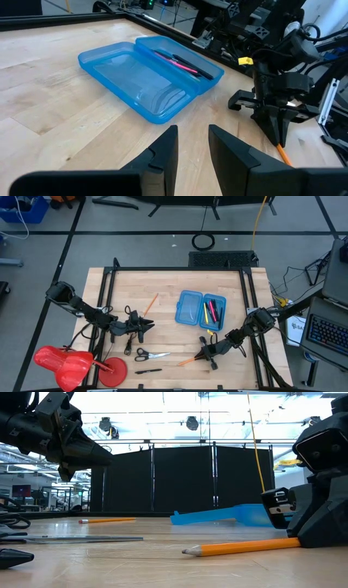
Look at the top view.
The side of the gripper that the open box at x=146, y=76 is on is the left.
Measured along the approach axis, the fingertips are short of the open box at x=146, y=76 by 28 centimetres.
